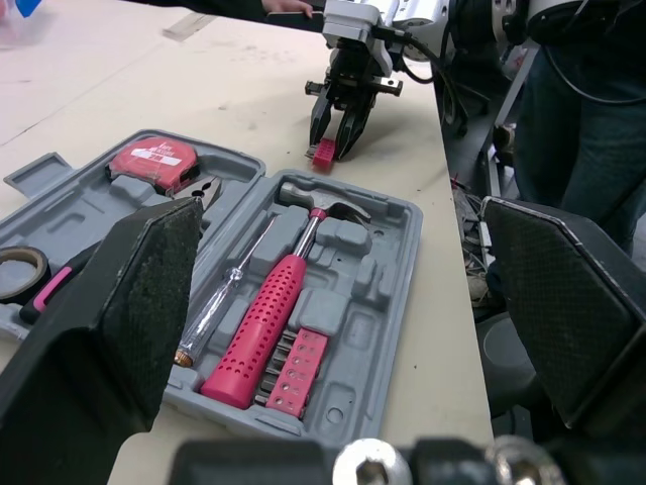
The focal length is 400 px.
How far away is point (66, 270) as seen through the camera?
21.7 cm

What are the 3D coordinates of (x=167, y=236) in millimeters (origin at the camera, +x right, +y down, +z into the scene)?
(-30, -2, 76)

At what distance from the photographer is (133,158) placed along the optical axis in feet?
0.998

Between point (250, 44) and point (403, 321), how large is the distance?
0.568m

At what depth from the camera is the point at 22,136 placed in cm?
37.4

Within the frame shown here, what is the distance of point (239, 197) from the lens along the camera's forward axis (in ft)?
0.952

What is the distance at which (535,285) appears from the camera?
0.252 feet

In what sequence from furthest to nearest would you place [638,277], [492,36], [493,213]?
[492,36] → [493,213] → [638,277]

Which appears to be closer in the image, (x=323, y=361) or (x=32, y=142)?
(x=323, y=361)

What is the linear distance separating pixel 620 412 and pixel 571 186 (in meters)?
0.850

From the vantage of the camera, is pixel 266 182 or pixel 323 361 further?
pixel 266 182

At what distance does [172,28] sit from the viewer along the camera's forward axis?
652 mm

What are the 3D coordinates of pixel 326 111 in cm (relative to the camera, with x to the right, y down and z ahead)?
(0.4, -12.6, 37.3)

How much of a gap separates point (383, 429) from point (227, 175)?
0.234 meters

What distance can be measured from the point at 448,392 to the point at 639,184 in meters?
0.694

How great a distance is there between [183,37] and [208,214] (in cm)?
47.3

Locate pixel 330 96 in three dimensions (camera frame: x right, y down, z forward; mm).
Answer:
(7, -142, 375)

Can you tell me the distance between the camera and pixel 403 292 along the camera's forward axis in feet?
0.792

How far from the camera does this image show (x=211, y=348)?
0.663 feet

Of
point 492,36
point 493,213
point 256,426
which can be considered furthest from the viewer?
point 492,36

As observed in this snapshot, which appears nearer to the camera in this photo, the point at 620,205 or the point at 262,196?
the point at 262,196

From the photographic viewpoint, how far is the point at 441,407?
20.0 centimetres

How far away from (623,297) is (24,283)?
0.885ft
